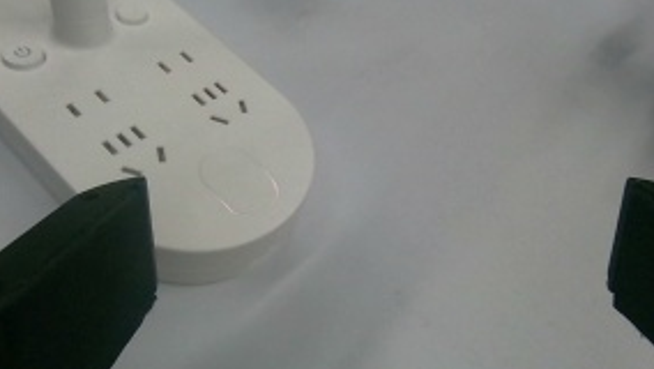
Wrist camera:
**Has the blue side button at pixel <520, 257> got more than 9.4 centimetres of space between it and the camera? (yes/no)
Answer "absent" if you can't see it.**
absent

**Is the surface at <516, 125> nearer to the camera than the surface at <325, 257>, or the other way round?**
The surface at <325, 257> is nearer the lens.

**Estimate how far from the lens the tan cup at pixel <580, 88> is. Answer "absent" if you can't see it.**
absent

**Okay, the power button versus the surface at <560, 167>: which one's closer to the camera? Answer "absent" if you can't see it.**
I'd say the power button.

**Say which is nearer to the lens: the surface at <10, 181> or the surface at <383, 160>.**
the surface at <10, 181>

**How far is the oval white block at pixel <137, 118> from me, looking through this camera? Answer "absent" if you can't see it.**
Somewhere near 20.7 centimetres.

